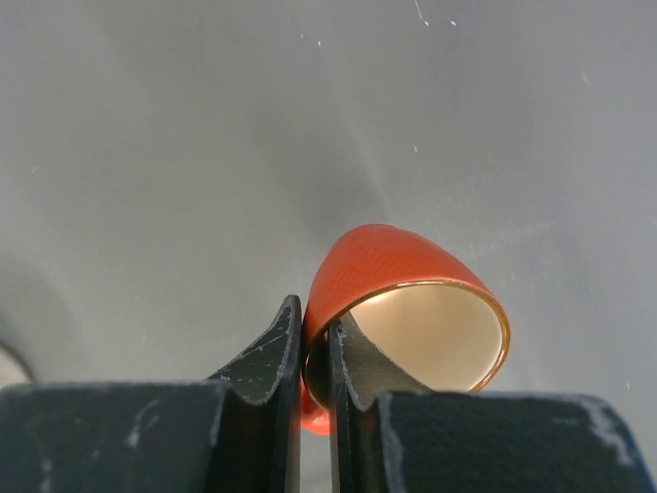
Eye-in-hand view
[INFO] the surface at (15, 374) depth estimate: 248 mm
[INFO] small red-orange cup position in the image: (395, 262)
